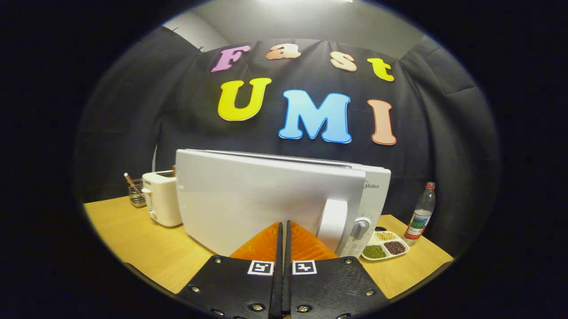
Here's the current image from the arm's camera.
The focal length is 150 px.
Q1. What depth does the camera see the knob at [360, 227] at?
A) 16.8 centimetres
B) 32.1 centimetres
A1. A

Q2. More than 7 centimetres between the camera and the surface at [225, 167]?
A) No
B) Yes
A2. B

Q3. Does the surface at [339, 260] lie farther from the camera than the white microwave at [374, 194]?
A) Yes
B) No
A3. B

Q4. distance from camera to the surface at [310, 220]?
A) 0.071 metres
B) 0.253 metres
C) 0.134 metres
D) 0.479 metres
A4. C

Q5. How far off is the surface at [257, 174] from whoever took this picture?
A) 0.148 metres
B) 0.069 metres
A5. A

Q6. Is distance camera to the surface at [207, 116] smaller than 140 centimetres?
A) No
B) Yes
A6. B

